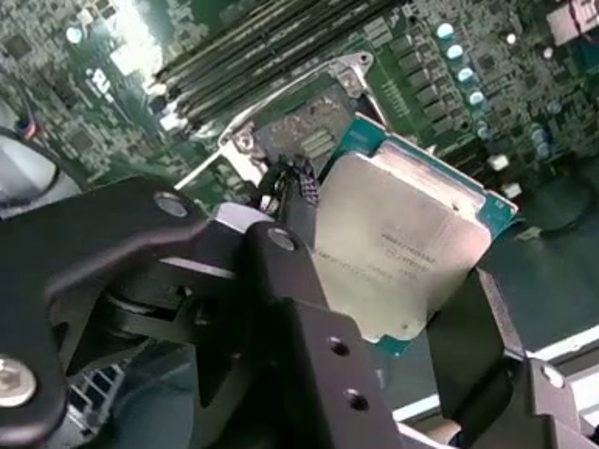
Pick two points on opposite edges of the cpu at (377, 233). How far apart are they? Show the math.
Real size ≈ 4.2 cm
Opposite edges: (318, 197), (459, 283)
Apparent size = √((459 − 318)² + (283 − 197)²) = 165 px
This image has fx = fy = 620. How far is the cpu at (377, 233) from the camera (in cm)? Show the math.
Depth = focal length × real size ÷ apparent size = 620 × 4.2 ÷ 165 = 15.8 cm
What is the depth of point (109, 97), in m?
0.352
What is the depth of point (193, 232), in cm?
10.7
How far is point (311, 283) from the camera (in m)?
0.107
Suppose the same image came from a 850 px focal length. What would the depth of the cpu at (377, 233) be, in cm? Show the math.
Depth = focal length × real size ÷ apparent size = 850 × 4.2 ÷ 165 = 21.6 cm
